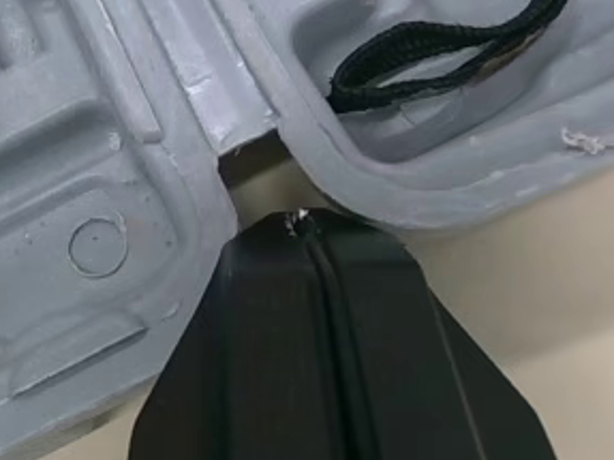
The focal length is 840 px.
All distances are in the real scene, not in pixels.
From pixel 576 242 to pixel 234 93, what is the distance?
51 mm

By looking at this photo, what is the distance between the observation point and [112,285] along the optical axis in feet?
0.363

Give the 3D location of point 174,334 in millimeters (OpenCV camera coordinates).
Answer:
(-14, 11, 89)

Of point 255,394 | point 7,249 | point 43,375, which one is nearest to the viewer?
point 255,394

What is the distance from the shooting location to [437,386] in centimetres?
6.9

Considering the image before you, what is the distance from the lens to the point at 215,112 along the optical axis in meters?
0.096

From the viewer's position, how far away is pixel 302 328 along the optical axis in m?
0.074

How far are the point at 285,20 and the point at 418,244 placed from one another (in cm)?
3.7

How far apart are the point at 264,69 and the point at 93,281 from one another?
0.122 ft

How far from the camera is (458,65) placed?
4.42 inches

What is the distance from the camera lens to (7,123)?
0.105 meters

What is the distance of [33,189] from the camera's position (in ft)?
0.369

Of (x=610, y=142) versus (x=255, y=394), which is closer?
(x=255, y=394)

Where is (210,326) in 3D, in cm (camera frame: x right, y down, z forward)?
(-0.9, 0.9, 7.9)

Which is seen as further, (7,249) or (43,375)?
(7,249)

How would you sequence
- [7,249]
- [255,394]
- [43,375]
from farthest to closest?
1. [7,249]
2. [43,375]
3. [255,394]

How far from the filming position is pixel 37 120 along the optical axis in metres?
0.106

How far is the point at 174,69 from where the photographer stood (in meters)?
0.098

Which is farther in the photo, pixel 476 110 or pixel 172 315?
pixel 476 110

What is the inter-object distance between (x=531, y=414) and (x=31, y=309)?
67mm

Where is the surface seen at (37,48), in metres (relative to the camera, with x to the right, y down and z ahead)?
(-0.036, -0.024, 0.109)

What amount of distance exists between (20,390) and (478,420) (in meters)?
0.048
